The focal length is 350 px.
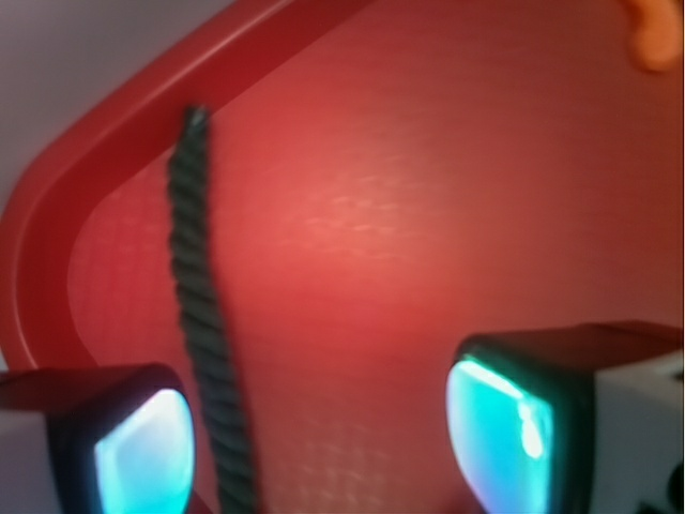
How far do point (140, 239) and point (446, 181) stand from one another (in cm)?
10.5

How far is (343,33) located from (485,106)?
55mm

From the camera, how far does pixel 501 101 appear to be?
117 mm

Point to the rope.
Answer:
(203, 321)

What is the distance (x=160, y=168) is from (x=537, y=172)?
129 mm

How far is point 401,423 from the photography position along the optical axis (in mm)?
115

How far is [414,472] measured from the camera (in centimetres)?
11.5

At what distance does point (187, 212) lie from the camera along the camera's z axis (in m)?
0.117

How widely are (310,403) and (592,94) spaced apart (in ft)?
0.479

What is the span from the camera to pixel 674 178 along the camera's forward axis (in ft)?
0.375

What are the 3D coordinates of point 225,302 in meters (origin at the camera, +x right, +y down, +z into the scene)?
(-0.033, 0.013, 0.116)

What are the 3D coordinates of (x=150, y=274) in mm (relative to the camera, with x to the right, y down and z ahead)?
(-60, 4, 119)

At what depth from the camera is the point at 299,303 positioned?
0.382 feet

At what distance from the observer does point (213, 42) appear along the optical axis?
4.26 inches

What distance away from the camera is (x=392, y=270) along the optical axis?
0.116 m
